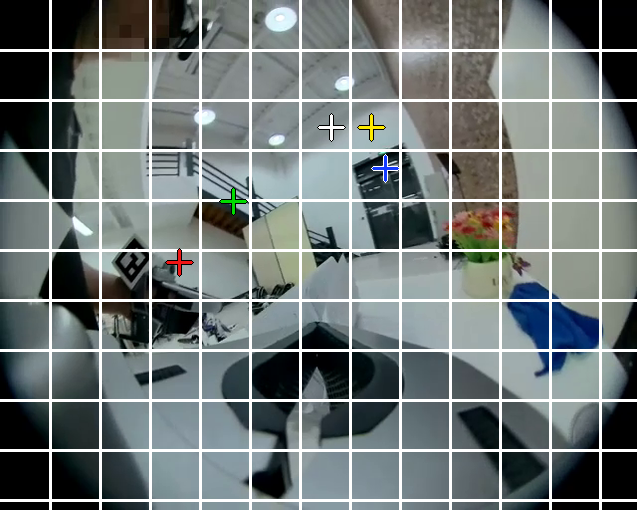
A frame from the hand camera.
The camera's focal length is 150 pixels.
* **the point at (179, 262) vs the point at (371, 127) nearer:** The point at (179, 262)
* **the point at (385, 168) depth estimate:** 4.4 meters
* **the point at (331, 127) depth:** 4.9 meters
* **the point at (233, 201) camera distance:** 4.1 meters
